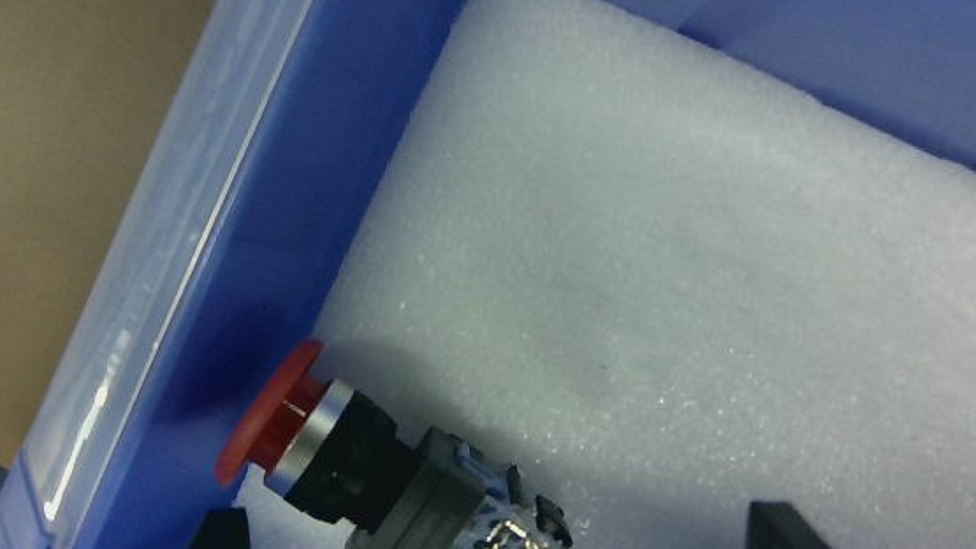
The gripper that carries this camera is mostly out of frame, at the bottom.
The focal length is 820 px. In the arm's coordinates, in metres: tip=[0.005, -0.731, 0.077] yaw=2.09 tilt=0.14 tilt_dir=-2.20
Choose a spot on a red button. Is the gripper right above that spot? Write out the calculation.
Red button: pixel (387, 504)
Going straight down, the gripper lands at: (491, 493)
Error right in the picture ≈ -0.023 m
Error up in the picture ≈ -0.003 m
Picture right, in the arm's axes = (cos(yaw), sin(yaw)) = (cos(2.09), sin(2.09)) = (-0.496, 0.868)
Picture up, in the arm's axes = (-sin(yaw), cos(yaw)) = (-0.868, -0.496)
Move = error right · picture right + error up · picture up = -0.023 · (-0.496, 0.868) + (-0.003) · (-0.868, -0.496) = (0.014, -0.018) m
New position = tip + move = (0.005, -0.731) + (0.014, -0.018) = (0.019, -0.749) m
Length of the move = √(0.014² + (-0.018)²) = 0.023 m
Lined up (within 0.02 m)? 0.023 ≥ 0.02, so no
